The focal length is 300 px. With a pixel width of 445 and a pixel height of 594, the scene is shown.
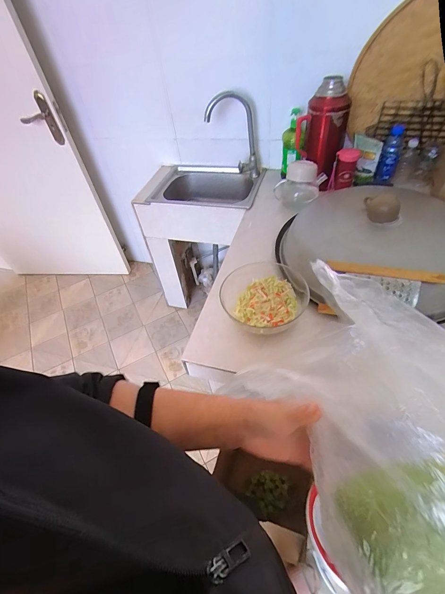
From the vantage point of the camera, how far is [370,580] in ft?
0.704

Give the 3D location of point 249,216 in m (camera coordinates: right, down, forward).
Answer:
(0.105, -0.314, 1.160)

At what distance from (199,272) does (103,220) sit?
69.9 cm

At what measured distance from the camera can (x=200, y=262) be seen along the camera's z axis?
1715 millimetres

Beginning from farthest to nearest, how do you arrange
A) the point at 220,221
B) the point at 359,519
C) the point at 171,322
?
the point at 171,322
the point at 220,221
the point at 359,519

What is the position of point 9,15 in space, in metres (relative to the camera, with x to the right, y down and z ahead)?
(-0.653, -0.862, 0.910)

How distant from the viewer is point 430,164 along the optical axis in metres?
1.130

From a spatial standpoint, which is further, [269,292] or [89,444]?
[269,292]

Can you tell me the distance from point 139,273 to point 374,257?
1487 millimetres

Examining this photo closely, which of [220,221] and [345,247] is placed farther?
[220,221]

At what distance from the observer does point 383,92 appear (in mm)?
1075

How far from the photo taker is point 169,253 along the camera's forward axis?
1.469 metres

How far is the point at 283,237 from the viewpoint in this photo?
964 millimetres

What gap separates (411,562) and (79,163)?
5.791 feet

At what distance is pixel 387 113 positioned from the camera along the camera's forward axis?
1.095 metres

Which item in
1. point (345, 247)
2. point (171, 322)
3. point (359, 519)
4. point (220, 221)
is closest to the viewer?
point (359, 519)

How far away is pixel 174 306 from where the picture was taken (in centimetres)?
170.2

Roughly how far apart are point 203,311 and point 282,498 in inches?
30.35

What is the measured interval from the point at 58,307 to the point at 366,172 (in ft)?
5.733

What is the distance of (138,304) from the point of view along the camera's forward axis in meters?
1.762

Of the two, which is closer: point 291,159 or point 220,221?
point 291,159

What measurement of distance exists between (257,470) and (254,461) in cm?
3.3

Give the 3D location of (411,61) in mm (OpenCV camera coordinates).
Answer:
(642, -799, 1005)
